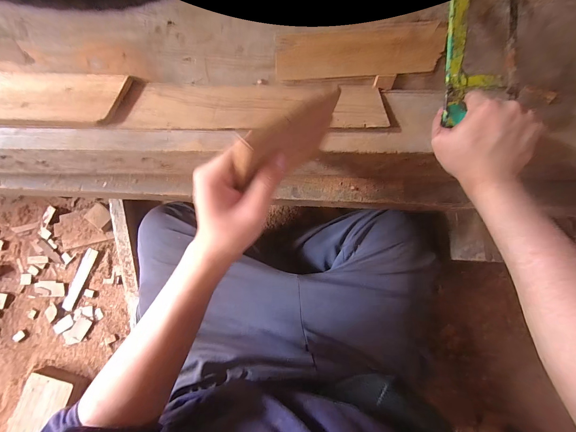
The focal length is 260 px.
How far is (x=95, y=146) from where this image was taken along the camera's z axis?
36.3 cm

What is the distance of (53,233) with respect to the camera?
0.685m

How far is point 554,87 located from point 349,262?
0.446 metres

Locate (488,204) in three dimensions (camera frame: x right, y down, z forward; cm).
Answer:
(23.6, -1.3, 31.2)

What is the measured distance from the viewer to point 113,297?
26.57 inches

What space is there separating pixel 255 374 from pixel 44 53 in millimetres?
582

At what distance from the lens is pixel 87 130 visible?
371 millimetres

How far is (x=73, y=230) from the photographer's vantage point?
0.689 meters

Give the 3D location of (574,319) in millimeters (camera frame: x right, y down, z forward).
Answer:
(248, 89, 229)

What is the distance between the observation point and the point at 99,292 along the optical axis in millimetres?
672

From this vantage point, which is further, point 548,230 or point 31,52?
point 31,52

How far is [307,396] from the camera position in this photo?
0.335 metres

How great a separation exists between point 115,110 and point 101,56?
10.2 centimetres

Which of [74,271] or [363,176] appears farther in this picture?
[74,271]

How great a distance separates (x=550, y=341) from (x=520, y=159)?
20.0 cm

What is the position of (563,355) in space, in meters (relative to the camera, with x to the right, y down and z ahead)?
(0.238, 0.121, 0.229)

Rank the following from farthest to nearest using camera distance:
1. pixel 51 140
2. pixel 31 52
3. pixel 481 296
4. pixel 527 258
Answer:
pixel 481 296 → pixel 31 52 → pixel 51 140 → pixel 527 258

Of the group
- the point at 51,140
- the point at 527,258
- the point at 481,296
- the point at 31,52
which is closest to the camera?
the point at 527,258

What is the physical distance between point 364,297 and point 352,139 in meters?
0.273

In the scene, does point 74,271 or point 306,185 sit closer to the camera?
point 306,185

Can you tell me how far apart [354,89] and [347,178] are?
0.143 m

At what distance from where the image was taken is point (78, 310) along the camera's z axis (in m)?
0.667

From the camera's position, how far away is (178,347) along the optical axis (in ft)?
0.997
